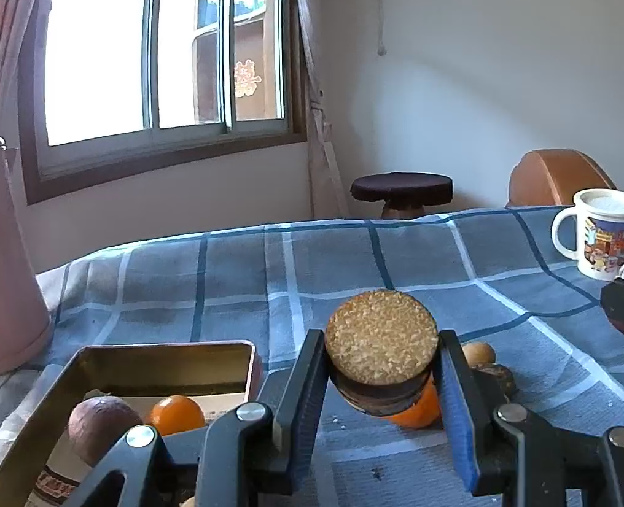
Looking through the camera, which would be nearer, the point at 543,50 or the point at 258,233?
the point at 258,233

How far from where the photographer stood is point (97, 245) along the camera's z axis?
1.142 meters

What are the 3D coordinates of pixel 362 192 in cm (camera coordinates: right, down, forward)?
(28.9, -35.3, 215.2)

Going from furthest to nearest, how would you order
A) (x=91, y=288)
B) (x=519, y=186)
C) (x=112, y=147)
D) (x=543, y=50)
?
(x=543, y=50)
(x=519, y=186)
(x=112, y=147)
(x=91, y=288)

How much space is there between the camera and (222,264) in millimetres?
425

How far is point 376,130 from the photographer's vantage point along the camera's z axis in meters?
2.539

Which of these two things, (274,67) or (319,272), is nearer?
(319,272)

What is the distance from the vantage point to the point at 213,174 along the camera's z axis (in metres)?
1.684

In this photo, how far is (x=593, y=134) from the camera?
1.857m

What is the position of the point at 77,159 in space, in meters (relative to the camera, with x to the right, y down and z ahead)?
(-0.815, -0.303, 1.081)

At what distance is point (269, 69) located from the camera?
2.213m

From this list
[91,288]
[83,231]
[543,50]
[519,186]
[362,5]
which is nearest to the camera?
[91,288]

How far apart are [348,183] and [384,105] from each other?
24.62 inches

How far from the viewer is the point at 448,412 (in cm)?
8.6

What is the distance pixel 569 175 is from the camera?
3.702 ft

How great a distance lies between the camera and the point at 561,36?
1.731m

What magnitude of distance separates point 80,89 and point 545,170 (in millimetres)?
1759

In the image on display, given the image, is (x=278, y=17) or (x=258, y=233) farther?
(x=278, y=17)

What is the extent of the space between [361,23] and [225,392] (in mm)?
2704

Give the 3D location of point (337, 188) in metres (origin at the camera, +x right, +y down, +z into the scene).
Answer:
(0.168, -0.441, 2.526)

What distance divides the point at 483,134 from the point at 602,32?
3.790ft

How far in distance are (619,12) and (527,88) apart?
93.6 cm

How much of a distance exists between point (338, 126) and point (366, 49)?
1.996ft
